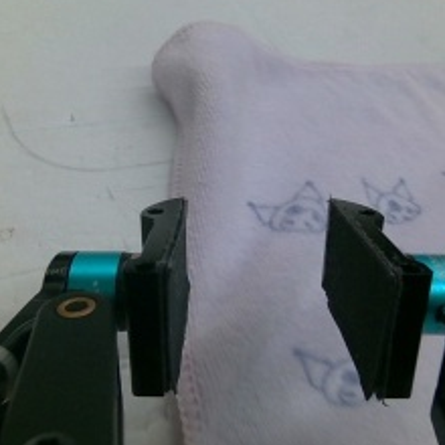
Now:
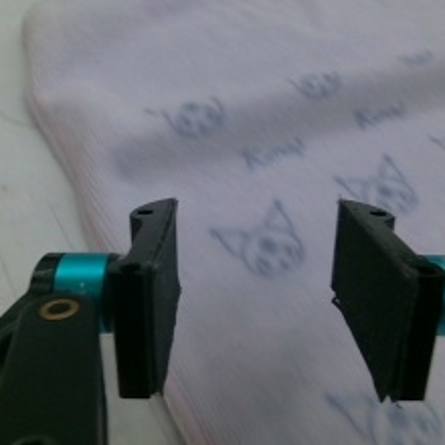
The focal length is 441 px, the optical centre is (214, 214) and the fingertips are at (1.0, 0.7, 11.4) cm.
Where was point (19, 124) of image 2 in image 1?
[38, 159]
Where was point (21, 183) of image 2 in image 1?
[31, 227]
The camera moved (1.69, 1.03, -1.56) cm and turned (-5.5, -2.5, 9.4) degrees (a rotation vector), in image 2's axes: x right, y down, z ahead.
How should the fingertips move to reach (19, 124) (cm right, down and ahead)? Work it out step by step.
Match in image 1: (38, 159)
Lens distortion: small
Corrected for the turn = (38, 159) rotated by (5.5, 2.5, -9.4) degrees = (48, 145)
Shift in x = 48 − 19 = 29 px
Pixels from centre = 48 − 214 = -166 px
Depth = (focal length × move right − pixels from centre × move ahead) / shift = (441 × 1.69 − (-166) × (-1.56)) / 29 = (745.29 − 258.96) / 29 = 486.33 / 29 = 16.8 cm
Right of the camera = (x − centre x) × depth / focal length = (19 − 214) × 16.8 / 441 = -7.4 cm
Down from the camera = (y − centre y) × depth / focal length = (124 − 214) × 16.8 / 441 = -3.4 cm
From the fingertips = (right, down, depth) − fingertips = (-7.4, -3.4, 16.8) − (1.0, 0.7, 11.4) = (-8.4, -4.1, 5.4) cm
Would the fingertips close on that exact spot? no
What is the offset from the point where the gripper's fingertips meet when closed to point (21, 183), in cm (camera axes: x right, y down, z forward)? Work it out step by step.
Match in image 1: (31, 227)
Lens distortion: small
Corrected for the turn = (31, 227) rotated by (5.5, 2.5, -9.4) degrees = (54, 213)
Shift in x = 54 − 21 = 33 px
Pixels from centre = 54 − 214 = -160 px
Depth = (focal length × move right − pixels from centre × move ahead) / shift = (441 × 1.69 − (-160) × (-1.56)) / 33 = (745.29 − 249.6) / 33 = 495.69 / 33 = 15.0 cm
Right of the camera = (x − centre x) × depth / focal length = (21 − 214) × 15.0 / 441 = -6.6 cm
Down from the camera = (y − centre y) × depth / focal length = (183 − 214) × 15.0 / 441 = -1.1 cm
From the fingertips = (right, down, depth) − fingertips = (-6.6, -1.1, 15.0) − (1.0, 0.7, 11.4) = (-7.6, -1.8, 3.6) cm
Would the fingertips close on that exact spot? no
